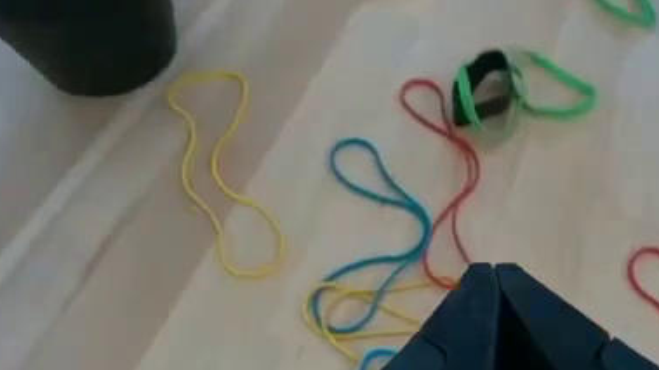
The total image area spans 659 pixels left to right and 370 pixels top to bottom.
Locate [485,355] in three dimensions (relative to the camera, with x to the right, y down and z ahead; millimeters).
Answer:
(19, 21, 67)

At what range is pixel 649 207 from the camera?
0.302 m

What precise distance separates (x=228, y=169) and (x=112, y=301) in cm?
9.0

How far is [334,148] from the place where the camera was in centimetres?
33.5

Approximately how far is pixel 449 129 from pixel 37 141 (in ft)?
0.776

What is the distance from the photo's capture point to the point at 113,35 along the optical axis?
321 mm

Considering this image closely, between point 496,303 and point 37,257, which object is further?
point 37,257

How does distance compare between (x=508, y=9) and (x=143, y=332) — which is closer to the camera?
(x=143, y=332)

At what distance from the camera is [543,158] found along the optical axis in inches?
12.73

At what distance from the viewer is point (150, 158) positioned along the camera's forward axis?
0.338 meters

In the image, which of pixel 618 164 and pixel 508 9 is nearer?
pixel 618 164

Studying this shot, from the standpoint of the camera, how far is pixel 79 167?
33.8cm

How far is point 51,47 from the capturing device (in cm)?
31.7

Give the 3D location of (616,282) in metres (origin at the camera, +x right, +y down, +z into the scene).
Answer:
(0.153, 0.052, 0.279)

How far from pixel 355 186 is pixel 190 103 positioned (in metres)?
0.116

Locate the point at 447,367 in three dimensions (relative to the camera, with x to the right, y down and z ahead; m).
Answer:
(0.014, 0.021, 0.064)

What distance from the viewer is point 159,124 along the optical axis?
351 millimetres

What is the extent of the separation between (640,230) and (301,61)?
23.3 centimetres

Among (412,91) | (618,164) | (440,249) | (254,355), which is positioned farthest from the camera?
(412,91)

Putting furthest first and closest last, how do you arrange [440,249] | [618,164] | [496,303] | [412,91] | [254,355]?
[412,91] > [618,164] > [440,249] > [254,355] > [496,303]

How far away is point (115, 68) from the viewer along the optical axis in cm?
34.4

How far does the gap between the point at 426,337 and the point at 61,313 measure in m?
0.264
